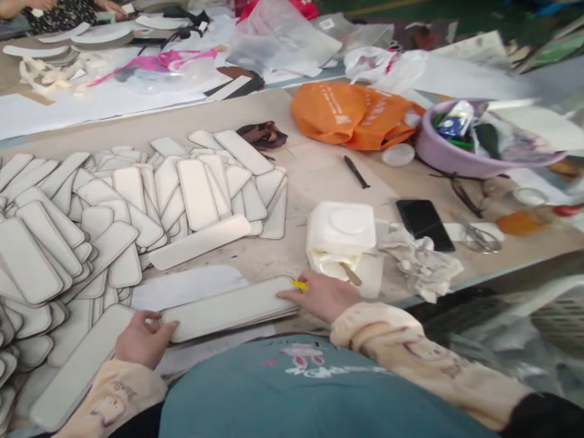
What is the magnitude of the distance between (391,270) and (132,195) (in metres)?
0.613

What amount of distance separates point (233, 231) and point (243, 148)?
1.128ft

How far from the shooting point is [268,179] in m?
0.690

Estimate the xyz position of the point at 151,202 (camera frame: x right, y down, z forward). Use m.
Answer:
(-0.312, -0.049, 0.538)

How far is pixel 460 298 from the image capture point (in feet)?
4.006

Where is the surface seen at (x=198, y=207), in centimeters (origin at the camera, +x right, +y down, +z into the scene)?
(-21.0, -3.3, 57.0)

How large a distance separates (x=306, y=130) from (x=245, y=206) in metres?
0.376

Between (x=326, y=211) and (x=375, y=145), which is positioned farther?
(x=375, y=145)

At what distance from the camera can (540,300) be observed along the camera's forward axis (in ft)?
2.622

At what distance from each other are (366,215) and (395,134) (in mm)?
371

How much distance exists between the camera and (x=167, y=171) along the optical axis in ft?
1.904

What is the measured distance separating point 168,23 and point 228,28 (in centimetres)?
33.4

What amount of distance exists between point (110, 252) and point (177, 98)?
0.747 metres

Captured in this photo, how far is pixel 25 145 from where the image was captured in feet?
2.040

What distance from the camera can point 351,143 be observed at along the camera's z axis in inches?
31.40

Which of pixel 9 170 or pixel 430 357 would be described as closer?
pixel 430 357

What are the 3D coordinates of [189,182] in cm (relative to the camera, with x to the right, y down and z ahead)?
(-24.0, -11.3, 58.3)

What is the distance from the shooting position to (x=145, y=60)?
83.9 cm

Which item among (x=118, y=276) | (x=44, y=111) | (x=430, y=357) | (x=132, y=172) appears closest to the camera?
(x=430, y=357)

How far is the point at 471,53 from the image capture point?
50.78 inches

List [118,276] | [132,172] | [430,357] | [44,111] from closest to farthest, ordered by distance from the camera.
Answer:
[430,357] < [118,276] < [132,172] < [44,111]

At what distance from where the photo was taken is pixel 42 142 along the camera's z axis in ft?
2.090

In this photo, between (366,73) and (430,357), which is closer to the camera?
(430,357)
